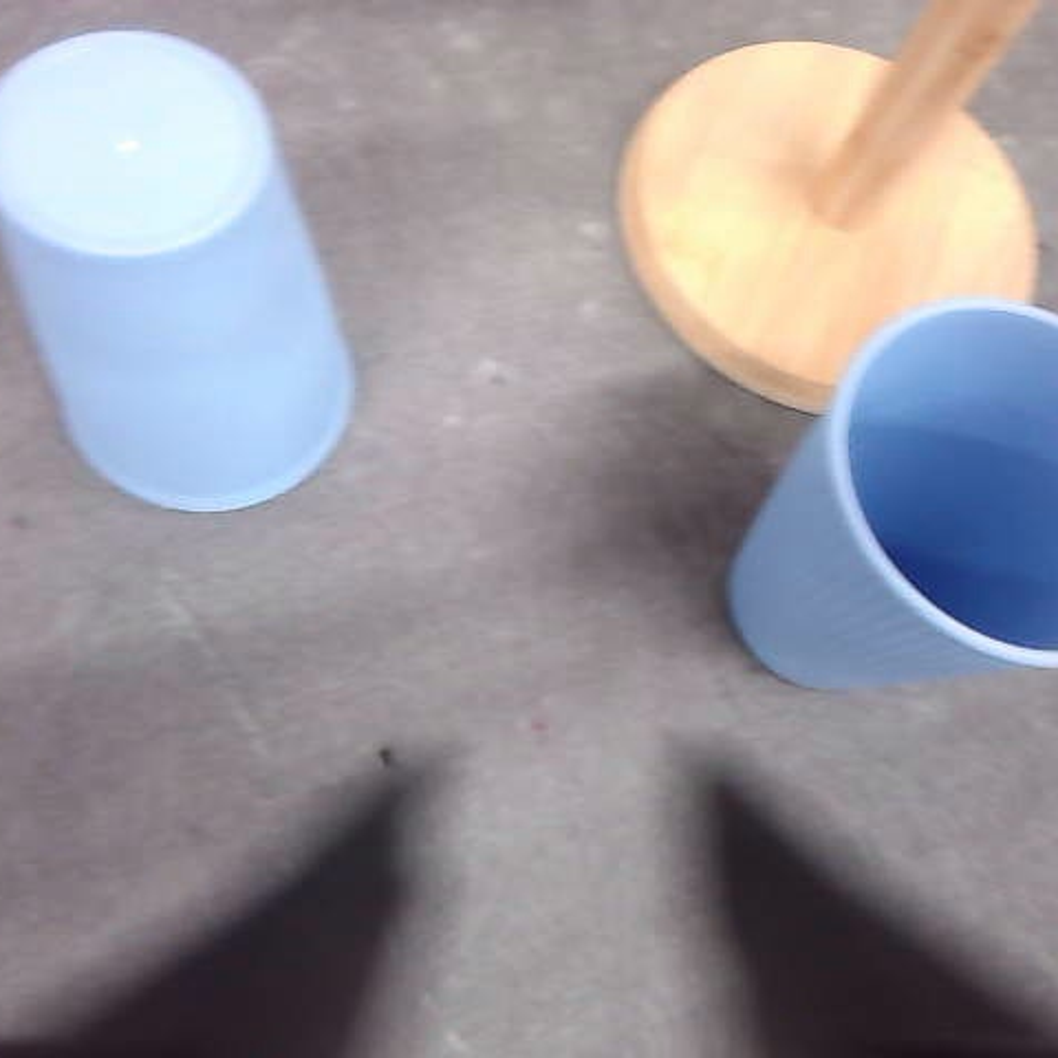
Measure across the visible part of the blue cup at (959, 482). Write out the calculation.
True span ≈ 8.2 cm
Endpoints: (943, 303), (977, 670)
Apparent span = √((977 - 943)² + (670 - 303)²) = 369 px
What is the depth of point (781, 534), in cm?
24.9
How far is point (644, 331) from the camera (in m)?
0.341
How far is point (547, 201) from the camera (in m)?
0.353
